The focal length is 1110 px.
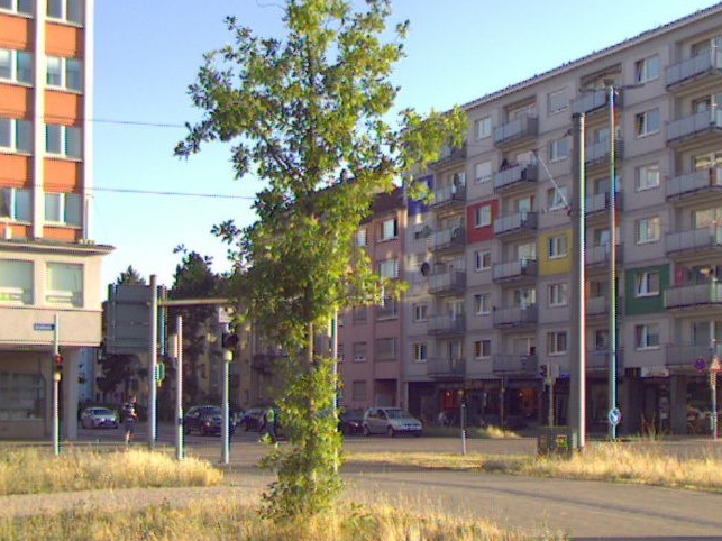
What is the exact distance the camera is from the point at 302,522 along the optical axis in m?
9.77

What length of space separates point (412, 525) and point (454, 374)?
6430 cm

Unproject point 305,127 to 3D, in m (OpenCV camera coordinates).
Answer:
(-0.52, -1.27, 10.55)

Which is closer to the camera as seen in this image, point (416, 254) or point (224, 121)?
point (224, 121)

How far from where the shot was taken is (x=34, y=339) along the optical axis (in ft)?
164

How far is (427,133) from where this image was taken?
10.6 m

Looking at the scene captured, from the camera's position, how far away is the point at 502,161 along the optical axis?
231ft

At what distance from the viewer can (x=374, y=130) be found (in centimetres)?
1037

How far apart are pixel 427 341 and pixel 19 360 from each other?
32894 millimetres

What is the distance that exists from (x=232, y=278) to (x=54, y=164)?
39.5 metres

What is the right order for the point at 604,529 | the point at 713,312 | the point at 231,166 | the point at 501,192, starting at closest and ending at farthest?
the point at 231,166, the point at 604,529, the point at 713,312, the point at 501,192

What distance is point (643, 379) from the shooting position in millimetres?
63745

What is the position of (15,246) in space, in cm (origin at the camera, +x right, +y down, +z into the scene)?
(-1438, -94, 4615)

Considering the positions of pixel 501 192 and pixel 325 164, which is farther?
pixel 501 192

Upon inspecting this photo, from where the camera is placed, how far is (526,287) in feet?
230

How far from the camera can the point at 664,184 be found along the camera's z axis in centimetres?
5838

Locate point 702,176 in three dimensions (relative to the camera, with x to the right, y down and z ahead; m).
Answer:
(17.02, -4.43, 55.87)

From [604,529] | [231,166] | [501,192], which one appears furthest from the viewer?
[501,192]

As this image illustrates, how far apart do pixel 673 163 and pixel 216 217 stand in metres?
52.4

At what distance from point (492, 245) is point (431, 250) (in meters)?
7.18

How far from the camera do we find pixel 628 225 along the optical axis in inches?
2422

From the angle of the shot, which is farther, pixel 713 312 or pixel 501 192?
pixel 501 192

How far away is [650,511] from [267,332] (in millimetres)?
5624
